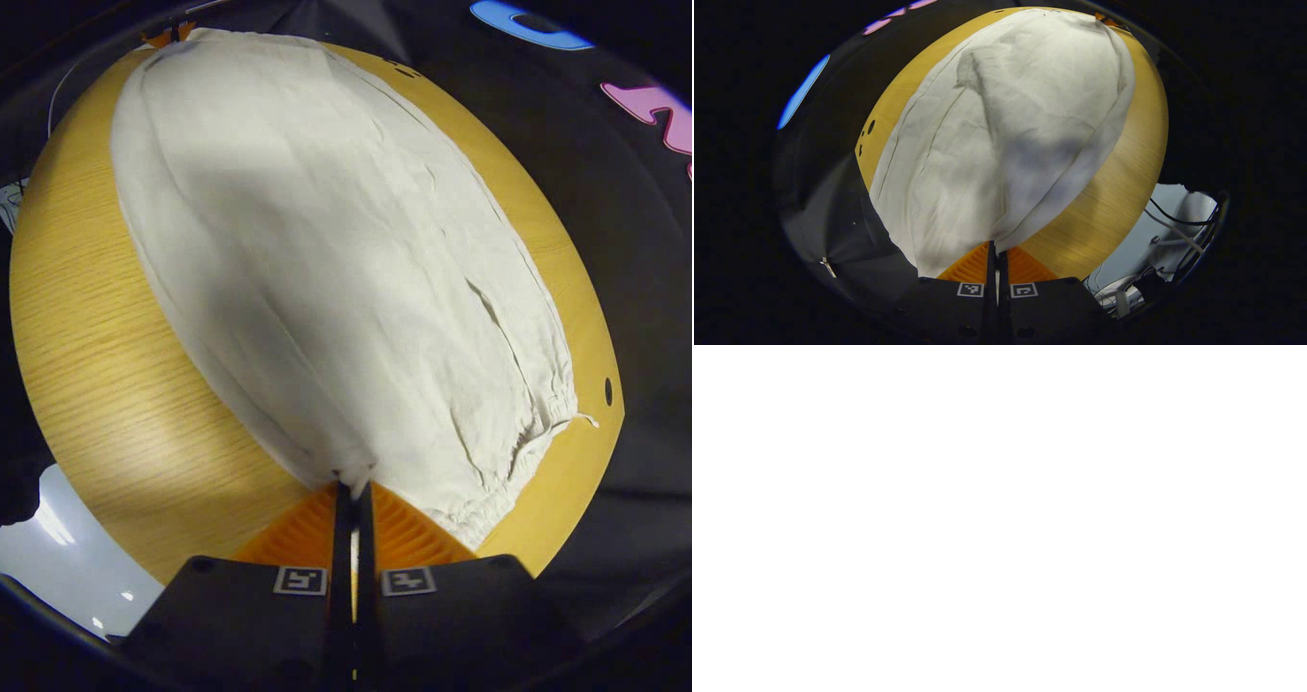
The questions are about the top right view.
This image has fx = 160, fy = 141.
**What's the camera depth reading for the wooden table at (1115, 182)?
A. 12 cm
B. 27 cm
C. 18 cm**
A.

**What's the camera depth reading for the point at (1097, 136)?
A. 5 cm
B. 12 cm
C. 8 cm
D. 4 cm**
B.

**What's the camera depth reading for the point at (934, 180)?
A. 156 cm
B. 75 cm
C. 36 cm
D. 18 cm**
D.

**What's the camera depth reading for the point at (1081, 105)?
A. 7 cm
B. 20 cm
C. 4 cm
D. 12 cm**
D.

